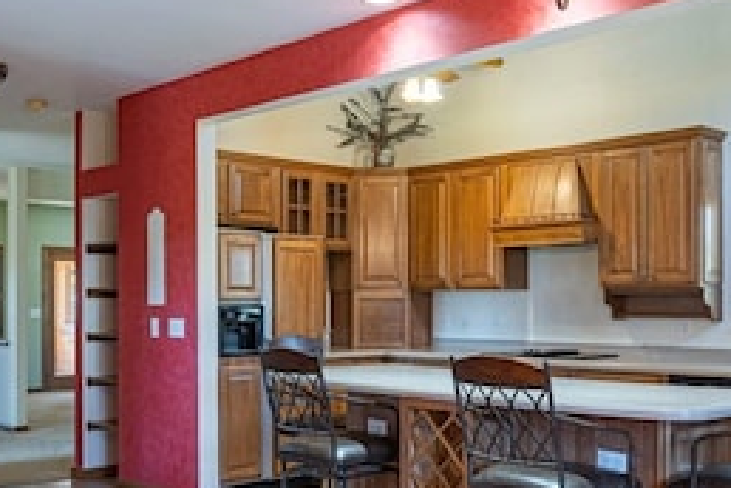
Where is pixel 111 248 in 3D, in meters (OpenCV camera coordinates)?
(-1.87, 0.04, 6.79)

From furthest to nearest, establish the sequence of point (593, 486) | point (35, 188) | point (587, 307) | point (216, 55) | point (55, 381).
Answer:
point (55, 381) > point (35, 188) > point (587, 307) > point (216, 55) > point (593, 486)

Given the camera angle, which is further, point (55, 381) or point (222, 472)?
point (55, 381)

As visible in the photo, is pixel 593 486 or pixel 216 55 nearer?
pixel 593 486

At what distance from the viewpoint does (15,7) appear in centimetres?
441

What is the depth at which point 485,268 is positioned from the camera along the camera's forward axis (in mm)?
6642

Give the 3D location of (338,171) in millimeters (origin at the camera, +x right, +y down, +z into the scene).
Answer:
(-215, -534, 7083)

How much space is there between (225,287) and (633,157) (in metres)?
2.67

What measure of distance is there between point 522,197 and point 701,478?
11.0 feet

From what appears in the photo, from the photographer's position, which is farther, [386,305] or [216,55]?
[386,305]

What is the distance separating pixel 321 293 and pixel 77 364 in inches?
74.3

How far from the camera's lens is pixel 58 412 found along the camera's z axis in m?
10.9

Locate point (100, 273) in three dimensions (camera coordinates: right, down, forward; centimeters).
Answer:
(-195, 23, 677)

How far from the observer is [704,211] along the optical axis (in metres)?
5.59

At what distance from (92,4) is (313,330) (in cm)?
291

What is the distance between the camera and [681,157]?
5.64 metres

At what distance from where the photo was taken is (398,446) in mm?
4106

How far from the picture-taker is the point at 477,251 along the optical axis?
6689 millimetres

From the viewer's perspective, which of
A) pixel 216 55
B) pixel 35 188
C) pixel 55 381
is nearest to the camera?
pixel 216 55

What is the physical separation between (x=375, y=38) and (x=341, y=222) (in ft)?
8.88

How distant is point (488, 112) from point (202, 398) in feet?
10.1

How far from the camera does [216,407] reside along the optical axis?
5705 mm

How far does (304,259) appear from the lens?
6503 mm
